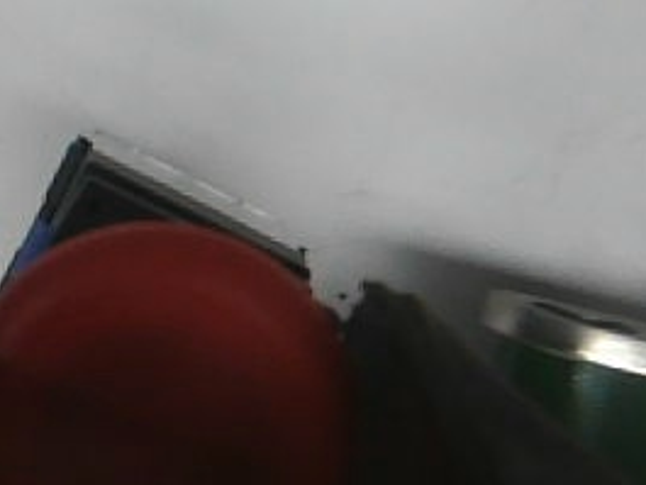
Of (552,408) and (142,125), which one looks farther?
(142,125)

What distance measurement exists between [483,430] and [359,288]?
14.3 centimetres

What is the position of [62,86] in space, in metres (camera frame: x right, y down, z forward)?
(-0.050, -0.030, 0.227)

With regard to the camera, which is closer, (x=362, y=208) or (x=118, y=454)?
(x=118, y=454)

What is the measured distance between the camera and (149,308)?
0.115 meters

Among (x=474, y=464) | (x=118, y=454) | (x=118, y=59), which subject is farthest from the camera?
(x=118, y=59)

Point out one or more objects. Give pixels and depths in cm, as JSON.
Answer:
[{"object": "red button", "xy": [154, 413], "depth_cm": 11.6}]

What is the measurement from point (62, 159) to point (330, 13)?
0.060 m

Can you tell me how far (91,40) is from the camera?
0.227m

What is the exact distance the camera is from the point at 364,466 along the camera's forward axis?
0.393ft

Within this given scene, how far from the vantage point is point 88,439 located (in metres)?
0.116

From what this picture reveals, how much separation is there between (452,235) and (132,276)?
13.4 cm

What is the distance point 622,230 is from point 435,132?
0.135 feet

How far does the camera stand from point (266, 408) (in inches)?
4.64

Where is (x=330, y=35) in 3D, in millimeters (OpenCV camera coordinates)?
(2, -40, 233)

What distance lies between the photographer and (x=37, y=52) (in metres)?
0.226

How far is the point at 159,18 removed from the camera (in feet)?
0.748

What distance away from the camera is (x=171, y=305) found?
4.55 inches
